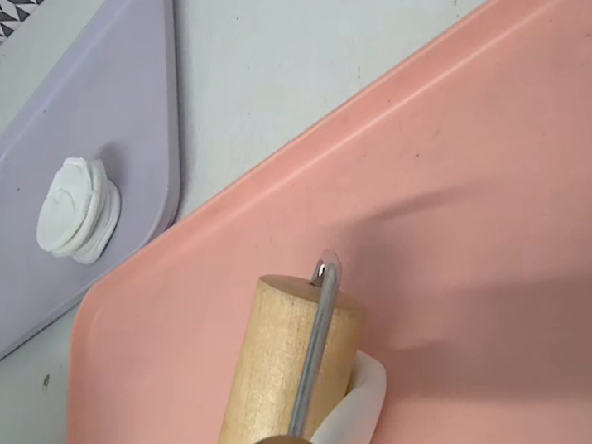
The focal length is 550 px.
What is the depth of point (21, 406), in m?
0.418
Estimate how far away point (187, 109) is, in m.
0.343
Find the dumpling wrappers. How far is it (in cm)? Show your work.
Pixel: (76, 209)
Edge pixels: (68, 257), (94, 160)
Size in pixels = sqrt((94 - 68)^2 + (257 - 160)^2) = 100 px
Physical size: about 6.4 cm
Depth = focal length * physical size / size in pixels = 550 * 6.4 / 100 = 35.2 cm
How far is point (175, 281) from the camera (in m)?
0.307
